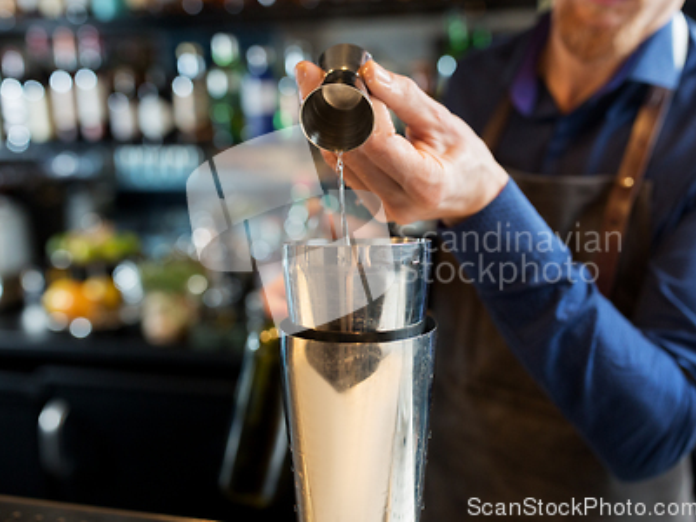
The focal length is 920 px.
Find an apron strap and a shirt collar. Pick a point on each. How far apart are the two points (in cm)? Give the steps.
Apron strap: pixel (637, 162), depth ≈ 88.5 cm
Shirt collar: pixel (632, 70), depth ≈ 88.1 cm
Gap in the image plane ≈ 8.8 cm
Depth gap = 88.5 − 88.1 = 0.4 cm
Straight-line distance = √(gap in the image plane² + depth gap²) = √(8.8² + 0.4²) = 8.8 cm
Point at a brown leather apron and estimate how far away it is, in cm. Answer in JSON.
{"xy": [500, 390], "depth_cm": 95.5}
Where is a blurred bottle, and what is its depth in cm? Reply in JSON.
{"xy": [256, 427], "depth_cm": 93.7}
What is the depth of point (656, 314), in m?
0.81
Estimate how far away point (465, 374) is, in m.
0.99
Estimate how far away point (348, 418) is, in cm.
57.4
